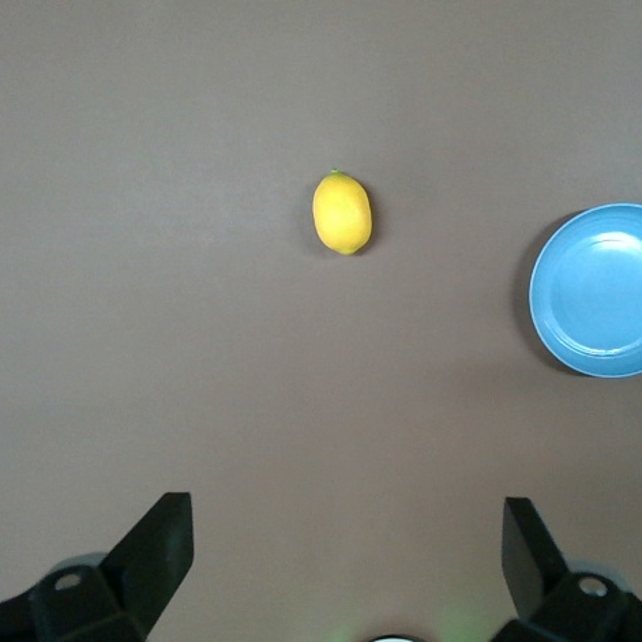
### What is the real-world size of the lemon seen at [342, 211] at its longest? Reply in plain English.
close to 8.5 cm

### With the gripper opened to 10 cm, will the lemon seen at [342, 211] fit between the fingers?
yes

